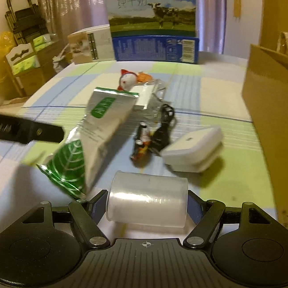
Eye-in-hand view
**How far off is the milk carton at column 153, row 33 from whoever took this picture (m)? Number only.**
0.435

**I need to know which of the smaller printed box at column 89, row 46 and the open cardboard box at column 284, row 124 is farther from the camera.**
smaller printed box

**distance camera the silver foil pouch at column 100, row 130
In m, please. Number only.**
0.213

**what depth is pixel column 120, row 72 at
In m, please. Number only.**
0.456

**Estimate the distance between the camera and pixel column 195, row 33. In m, please. Number only.**
0.401

**Which of the two, pixel column 267, row 78 or pixel column 203, row 208, is further from the camera?**
pixel column 267, row 78

